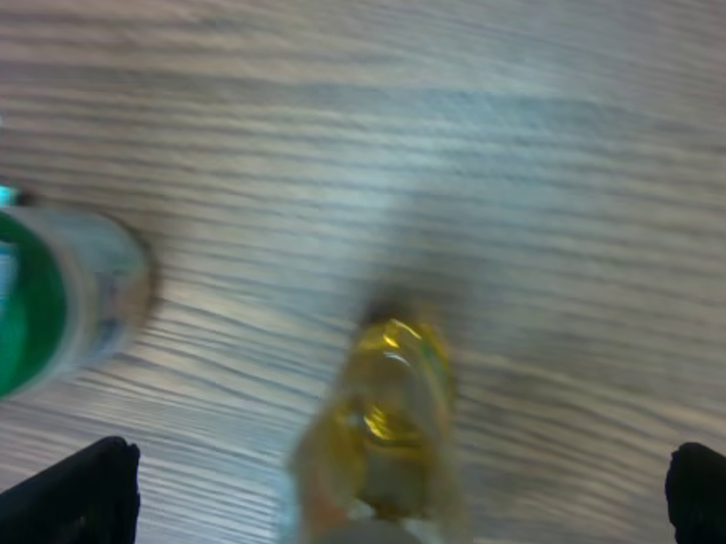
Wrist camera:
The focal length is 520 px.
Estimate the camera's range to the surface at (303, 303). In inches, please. 9.5 inches
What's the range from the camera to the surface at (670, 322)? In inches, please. 8.7 inches
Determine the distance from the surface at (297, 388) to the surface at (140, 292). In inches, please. 3.1 inches
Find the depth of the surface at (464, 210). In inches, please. 9.0 inches
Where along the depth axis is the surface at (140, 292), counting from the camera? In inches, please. 9.1 inches
